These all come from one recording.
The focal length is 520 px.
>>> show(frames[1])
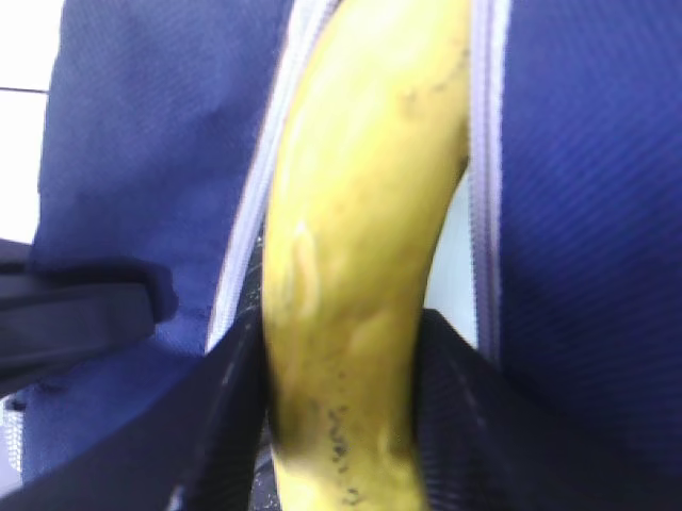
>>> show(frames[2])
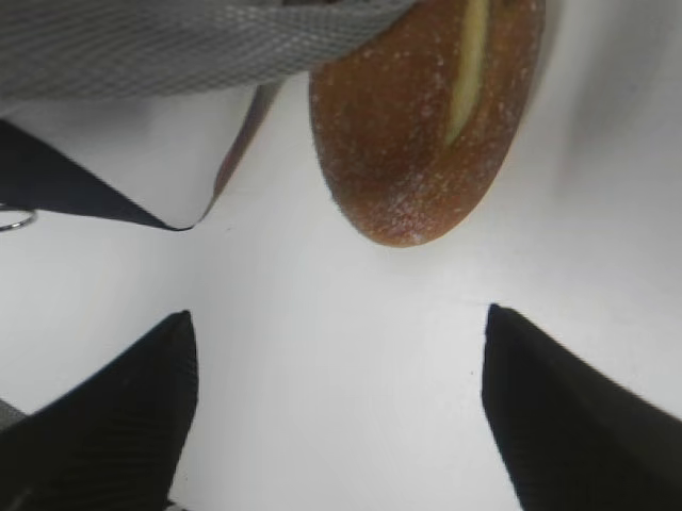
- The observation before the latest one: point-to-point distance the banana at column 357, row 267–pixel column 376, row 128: 2.3 centimeters
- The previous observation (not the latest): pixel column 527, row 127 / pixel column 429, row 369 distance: 4.9 centimeters
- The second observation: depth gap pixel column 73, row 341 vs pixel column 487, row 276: 9.8 centimeters
